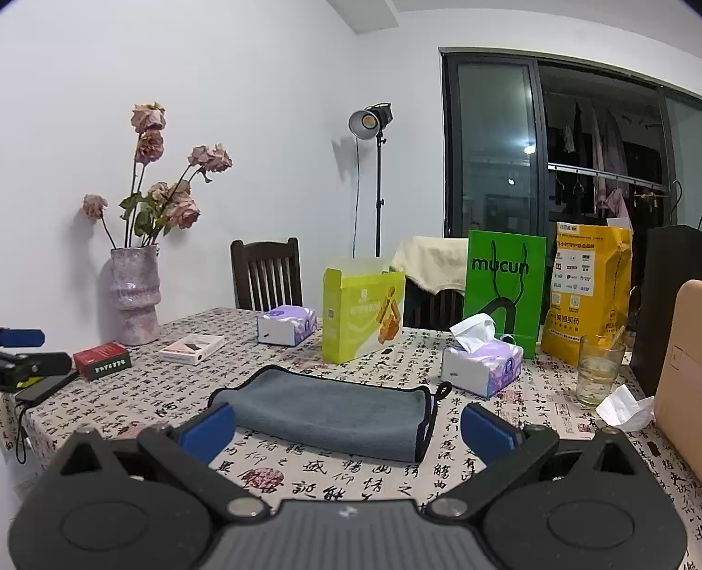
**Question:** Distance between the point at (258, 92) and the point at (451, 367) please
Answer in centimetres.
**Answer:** I'd say 131.2 cm.

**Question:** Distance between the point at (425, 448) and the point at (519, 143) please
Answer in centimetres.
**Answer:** I'd say 221.1 cm.

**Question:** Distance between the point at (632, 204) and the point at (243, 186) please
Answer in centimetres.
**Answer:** I'd say 313.9 cm.

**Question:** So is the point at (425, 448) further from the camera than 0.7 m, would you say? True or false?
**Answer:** False

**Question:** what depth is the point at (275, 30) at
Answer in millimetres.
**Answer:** Looks like 1288 mm.

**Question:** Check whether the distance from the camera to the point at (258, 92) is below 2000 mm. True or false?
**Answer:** True

